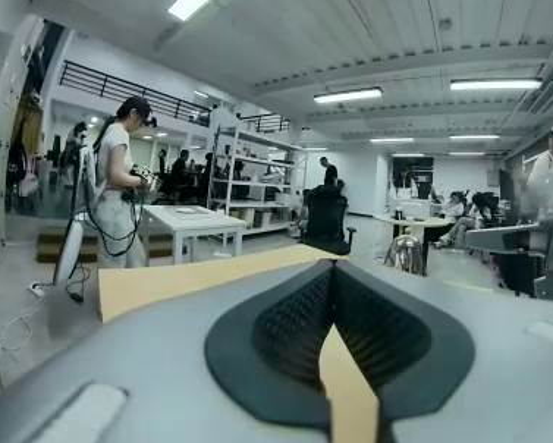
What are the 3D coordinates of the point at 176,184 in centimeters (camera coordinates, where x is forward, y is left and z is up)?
(435.7, 199.1, 64.9)

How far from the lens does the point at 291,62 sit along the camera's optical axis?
260.4cm

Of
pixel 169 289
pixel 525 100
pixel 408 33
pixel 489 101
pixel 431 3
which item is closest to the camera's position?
pixel 169 289

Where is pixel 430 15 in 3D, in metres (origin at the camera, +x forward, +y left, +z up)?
(1.119, -1.406, 1.861)

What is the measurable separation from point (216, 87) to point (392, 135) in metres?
3.768

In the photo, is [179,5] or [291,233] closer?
[179,5]

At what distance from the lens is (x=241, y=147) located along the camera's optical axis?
3548 mm

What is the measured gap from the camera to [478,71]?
1.665 metres

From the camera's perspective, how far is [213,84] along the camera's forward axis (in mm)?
3247

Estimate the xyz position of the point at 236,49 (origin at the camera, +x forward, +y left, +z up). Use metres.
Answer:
(2.436, 0.664, 2.264)

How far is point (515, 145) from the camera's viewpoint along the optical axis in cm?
299.3

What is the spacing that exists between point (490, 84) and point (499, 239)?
114.38 inches

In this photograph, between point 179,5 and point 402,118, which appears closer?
point 179,5

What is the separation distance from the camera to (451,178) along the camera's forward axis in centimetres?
402.8

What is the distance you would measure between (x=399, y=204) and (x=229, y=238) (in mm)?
2659

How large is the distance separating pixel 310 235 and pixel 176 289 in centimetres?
207.4

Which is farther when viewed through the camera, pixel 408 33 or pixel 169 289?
pixel 408 33

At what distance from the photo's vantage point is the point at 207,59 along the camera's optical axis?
282.8 cm

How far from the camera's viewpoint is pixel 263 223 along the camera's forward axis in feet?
13.591

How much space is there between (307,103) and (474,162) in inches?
161.25

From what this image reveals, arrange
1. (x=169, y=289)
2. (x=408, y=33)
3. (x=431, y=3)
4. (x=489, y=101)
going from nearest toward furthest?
(x=169, y=289)
(x=431, y=3)
(x=408, y=33)
(x=489, y=101)

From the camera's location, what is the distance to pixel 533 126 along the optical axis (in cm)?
252.8

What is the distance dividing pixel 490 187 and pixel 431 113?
2.324 meters
